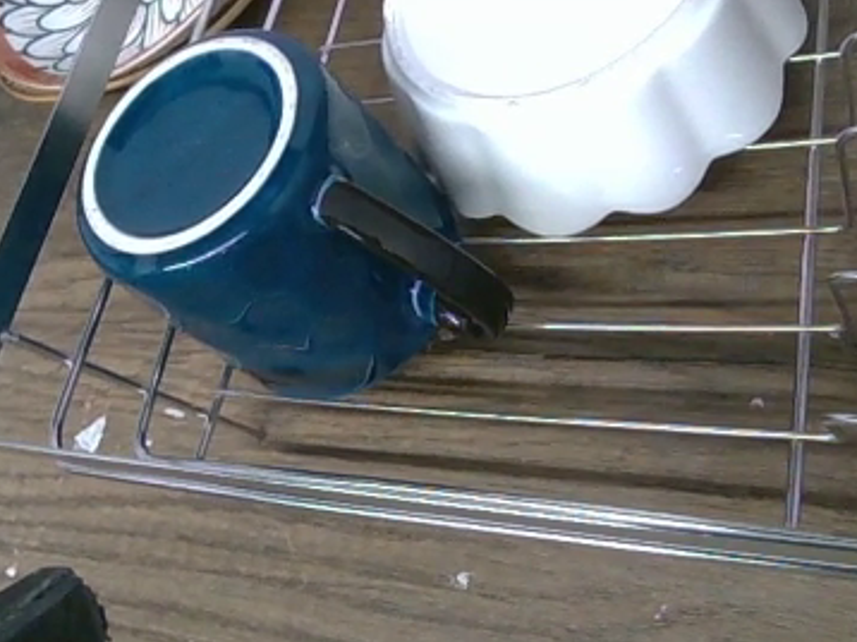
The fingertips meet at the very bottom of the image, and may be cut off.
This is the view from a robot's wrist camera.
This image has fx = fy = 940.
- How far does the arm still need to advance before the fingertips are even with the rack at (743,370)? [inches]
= 6.9
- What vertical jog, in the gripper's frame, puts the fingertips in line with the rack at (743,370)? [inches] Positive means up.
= -2.7
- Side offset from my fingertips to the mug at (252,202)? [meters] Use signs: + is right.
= -0.058
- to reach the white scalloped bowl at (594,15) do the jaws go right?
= yes
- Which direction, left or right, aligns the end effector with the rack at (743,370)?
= right
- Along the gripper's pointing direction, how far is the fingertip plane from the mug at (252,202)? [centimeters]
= 14.9
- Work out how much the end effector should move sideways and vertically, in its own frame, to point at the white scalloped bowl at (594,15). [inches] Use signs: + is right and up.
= (1.3, 1.2)
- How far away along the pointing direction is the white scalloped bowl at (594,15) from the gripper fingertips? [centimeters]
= 20.6
